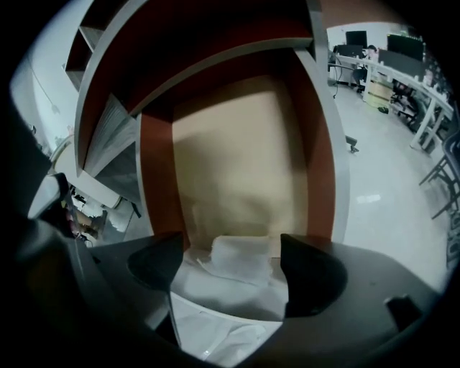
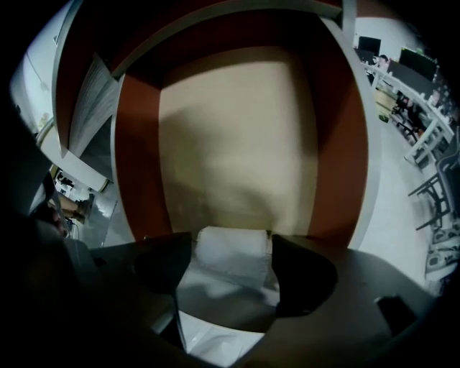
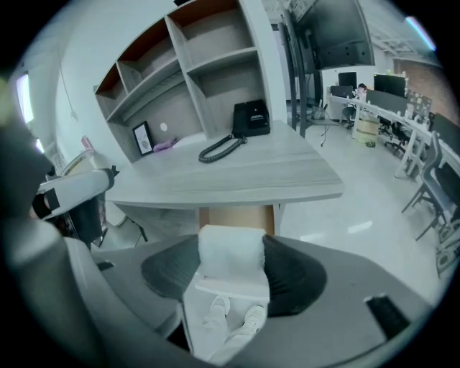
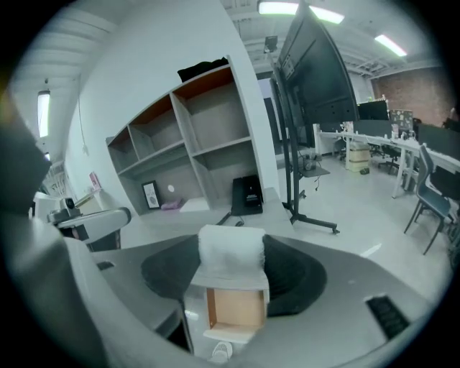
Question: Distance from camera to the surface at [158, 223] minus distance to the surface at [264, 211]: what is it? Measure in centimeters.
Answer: 10.8 centimeters.

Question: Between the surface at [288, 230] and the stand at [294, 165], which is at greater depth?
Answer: The stand at [294, 165].

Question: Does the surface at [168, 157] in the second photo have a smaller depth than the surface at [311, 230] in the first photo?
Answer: No.

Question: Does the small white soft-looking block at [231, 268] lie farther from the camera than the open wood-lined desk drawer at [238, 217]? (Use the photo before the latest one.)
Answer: No.

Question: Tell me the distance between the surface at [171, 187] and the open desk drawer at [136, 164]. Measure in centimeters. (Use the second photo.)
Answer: 4.9 centimeters.

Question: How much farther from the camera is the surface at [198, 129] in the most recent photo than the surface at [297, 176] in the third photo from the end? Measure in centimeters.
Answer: 40.9 centimeters.

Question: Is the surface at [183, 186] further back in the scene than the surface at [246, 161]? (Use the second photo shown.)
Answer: Yes.

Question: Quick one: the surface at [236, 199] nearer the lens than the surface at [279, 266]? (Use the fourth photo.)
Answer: No.

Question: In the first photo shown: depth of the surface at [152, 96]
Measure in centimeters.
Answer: 8.9 centimeters.

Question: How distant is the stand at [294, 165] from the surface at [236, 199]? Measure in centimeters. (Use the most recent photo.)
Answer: 69.4 centimeters.

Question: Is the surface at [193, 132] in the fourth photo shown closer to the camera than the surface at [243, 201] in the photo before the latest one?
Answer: No.

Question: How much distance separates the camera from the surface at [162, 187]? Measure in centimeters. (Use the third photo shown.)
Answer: 24.7 centimeters.

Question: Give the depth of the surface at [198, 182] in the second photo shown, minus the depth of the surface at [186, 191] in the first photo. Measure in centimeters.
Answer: -4.0 centimeters.

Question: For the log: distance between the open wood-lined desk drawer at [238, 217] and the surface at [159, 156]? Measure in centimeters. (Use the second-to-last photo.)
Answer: 48.1 centimeters.

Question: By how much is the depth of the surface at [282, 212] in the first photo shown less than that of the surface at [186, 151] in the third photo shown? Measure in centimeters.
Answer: 29.0 centimeters.

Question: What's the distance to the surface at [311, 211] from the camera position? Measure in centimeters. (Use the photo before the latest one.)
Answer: 80.5 centimeters.

